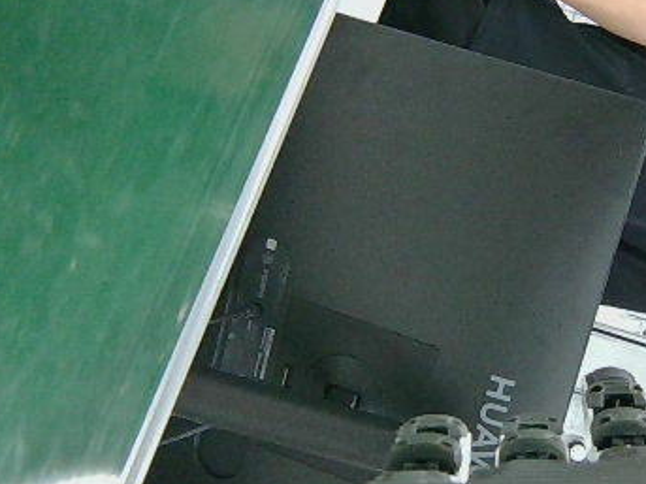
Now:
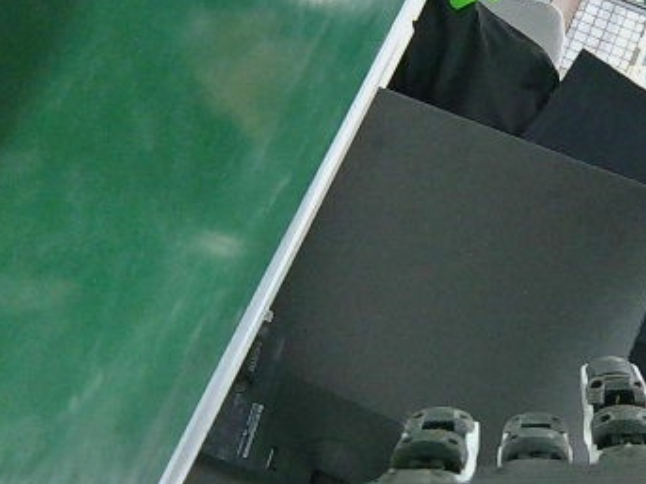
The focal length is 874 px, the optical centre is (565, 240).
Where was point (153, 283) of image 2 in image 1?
[165, 128]
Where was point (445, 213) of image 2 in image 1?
[430, 134]
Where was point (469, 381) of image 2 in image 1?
[465, 290]
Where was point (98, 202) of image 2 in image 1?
[116, 39]
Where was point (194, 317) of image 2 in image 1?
[202, 172]
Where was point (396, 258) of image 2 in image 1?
[388, 181]
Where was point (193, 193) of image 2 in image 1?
[191, 51]
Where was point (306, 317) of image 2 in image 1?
[307, 242]
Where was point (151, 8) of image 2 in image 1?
out of view
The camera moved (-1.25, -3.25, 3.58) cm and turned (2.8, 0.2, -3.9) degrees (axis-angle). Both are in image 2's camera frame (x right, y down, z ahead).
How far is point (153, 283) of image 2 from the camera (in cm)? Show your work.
Same point in image 1: (165, 128)
Lens distortion: small
With the camera's turn undone = (165, 128) rotated by (-2.8, -0.2, 3.9) degrees = (171, 144)
Shift in y = 144 − 283 = -139 px
Pixels from centre = 144 − 240 = -96 px
Depth = (focal length × move down − pixels from centre × move ahead) / shift = (874 × (-3.25) − (-96) × 3.58) / (-139) = (-2840.5 − (-343.68)) / (-139) = -2496.82 / (-139) = 18.0 cm
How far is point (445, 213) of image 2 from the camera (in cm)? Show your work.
Same point in image 1: (430, 134)
Lens distortion: small
With the camera's turn undone = (430, 134) rotated by (-2.8, -0.2, 3.9) degrees = (434, 168)
Shift in y = 168 − 213 = -45 px
Pixels from centre = 168 − 240 = -72 px
Depth = (focal length × move down − pixels from centre × move ahead) / shift = (874 × (-3.25) − (-72) × 3.58) / (-45) = (-2840.5 − (-257.76)) / (-45) = -2582.74 / (-45) = 57.4 cm
